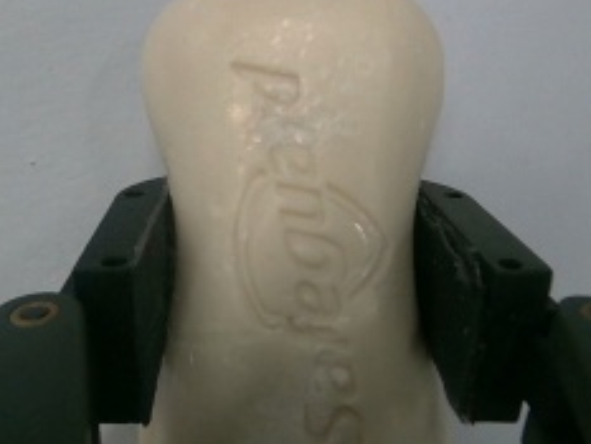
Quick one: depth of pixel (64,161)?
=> 11.0 cm
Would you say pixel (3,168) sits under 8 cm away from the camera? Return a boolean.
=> False
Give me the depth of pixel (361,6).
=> 8.7 cm
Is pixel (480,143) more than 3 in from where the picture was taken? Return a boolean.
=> True
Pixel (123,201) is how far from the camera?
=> 9.0 cm
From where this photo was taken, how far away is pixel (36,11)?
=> 11.1 cm
